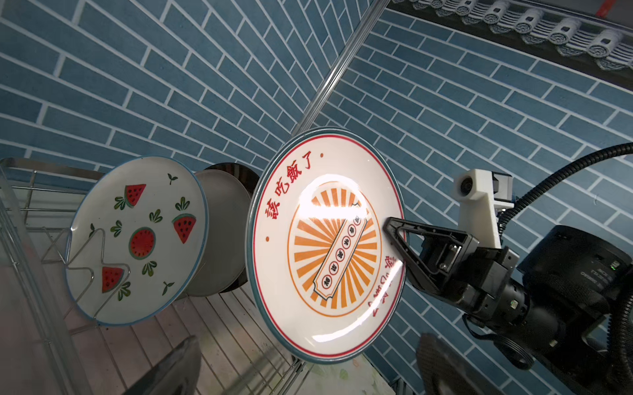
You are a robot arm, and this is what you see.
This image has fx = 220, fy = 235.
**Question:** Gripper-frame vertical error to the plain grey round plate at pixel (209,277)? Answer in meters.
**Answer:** You'd move 0.160 meters down.

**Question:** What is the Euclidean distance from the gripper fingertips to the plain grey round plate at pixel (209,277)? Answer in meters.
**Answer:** About 0.318 meters from the plain grey round plate.

